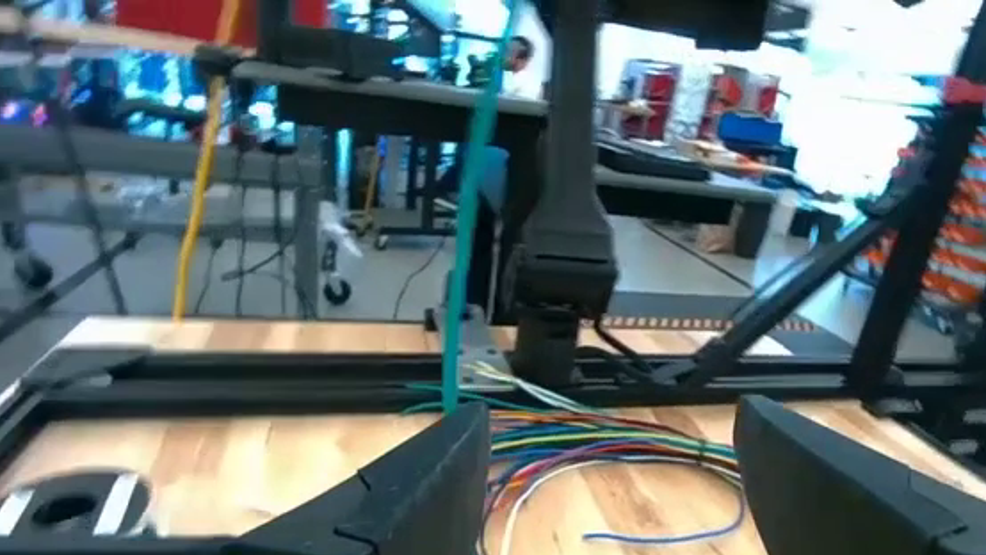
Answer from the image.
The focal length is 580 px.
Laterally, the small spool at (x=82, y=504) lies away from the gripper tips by 25.1 centimetres to the left.
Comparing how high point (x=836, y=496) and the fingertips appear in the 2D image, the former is lower.
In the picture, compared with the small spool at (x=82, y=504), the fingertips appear higher.
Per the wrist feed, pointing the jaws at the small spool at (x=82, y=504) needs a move down.
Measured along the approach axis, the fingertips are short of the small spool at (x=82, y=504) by 14.2 centimetres.
